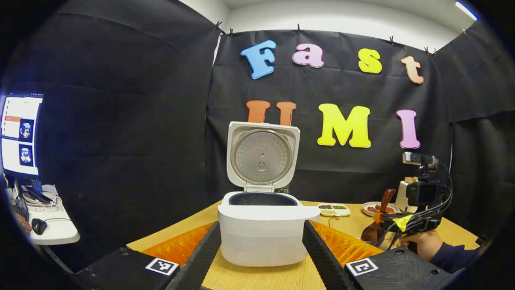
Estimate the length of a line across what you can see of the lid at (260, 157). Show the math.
Real span ≈ 23.4 cm
Endpoints: (226, 154), (295, 160)
Span in the image = √((295 − 226)² + (160 − 154)²) = 69 px
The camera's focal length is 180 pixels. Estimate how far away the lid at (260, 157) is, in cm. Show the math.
Distance = focal length × real span / span in the image = 180 × 23.4 / 69 = 61.0 cm
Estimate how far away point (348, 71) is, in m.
1.016
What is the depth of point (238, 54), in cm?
115.6
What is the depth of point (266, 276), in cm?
30.3
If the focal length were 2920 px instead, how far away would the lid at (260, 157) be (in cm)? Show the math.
Distance = focal length × real span / span in the image = 2920 × 23.4 / 69 = 990.3 cm
